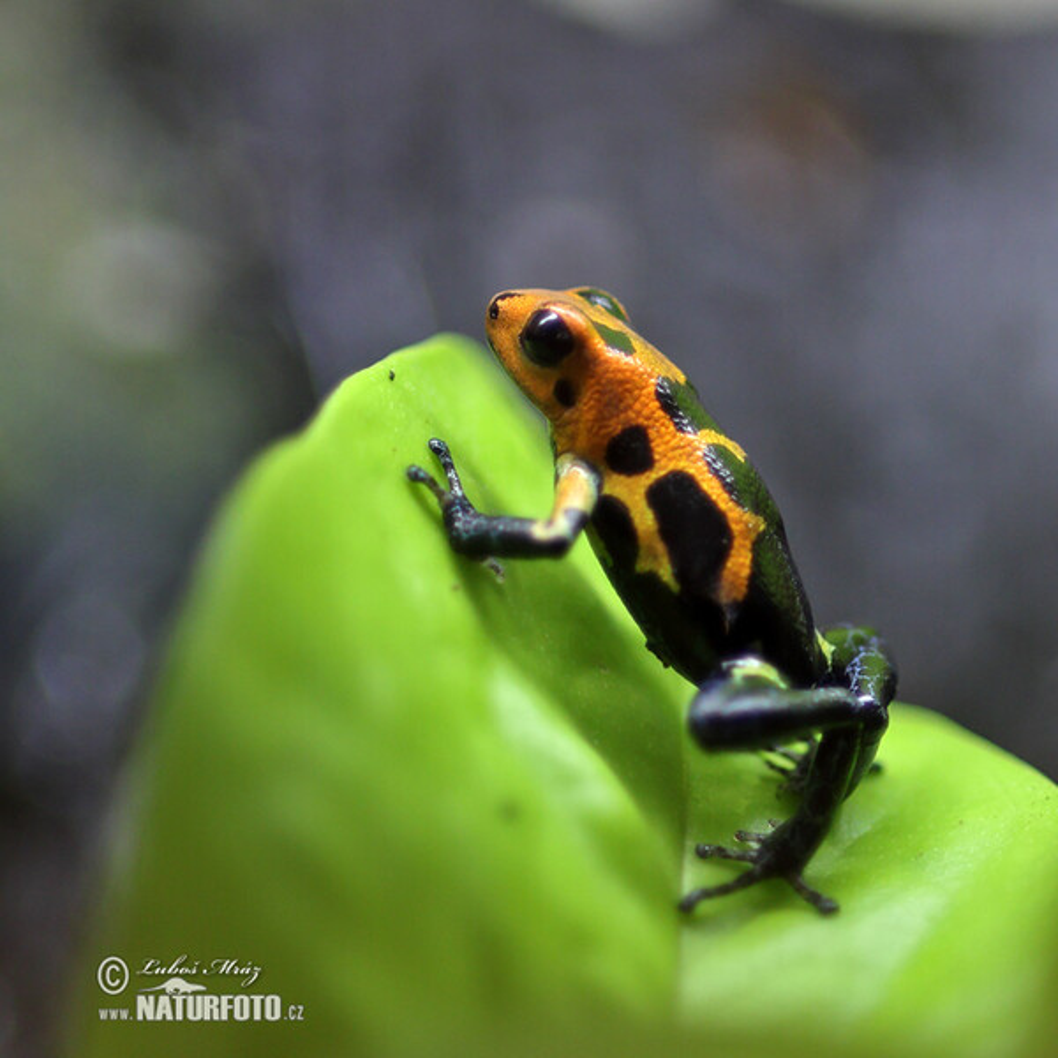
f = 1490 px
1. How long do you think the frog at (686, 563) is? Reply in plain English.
I'd put the frog at (686, 563) at 26 mm.
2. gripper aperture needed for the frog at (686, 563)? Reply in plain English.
Just about 7 mm.
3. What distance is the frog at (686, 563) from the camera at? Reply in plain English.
It's roughly 55 mm from the lens.
